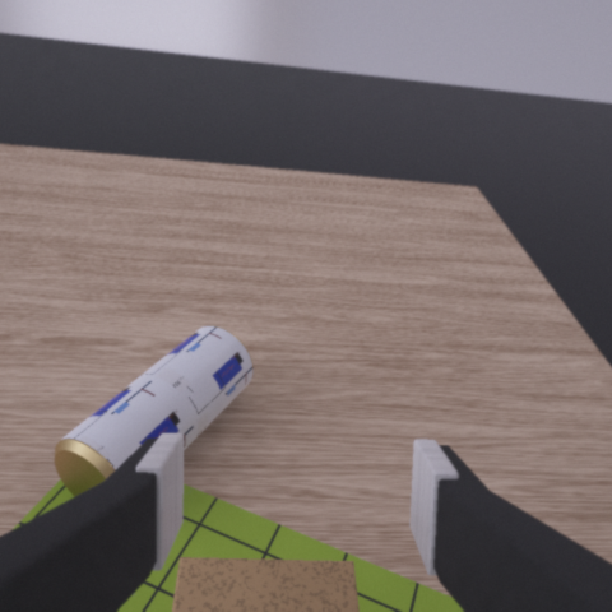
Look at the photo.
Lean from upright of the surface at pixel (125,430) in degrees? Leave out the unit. 71
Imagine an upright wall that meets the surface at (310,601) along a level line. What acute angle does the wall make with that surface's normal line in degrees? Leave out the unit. 0
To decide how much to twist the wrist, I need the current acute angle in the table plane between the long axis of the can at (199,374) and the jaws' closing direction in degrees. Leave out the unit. 63
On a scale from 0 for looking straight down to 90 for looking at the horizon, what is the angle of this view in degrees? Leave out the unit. 55
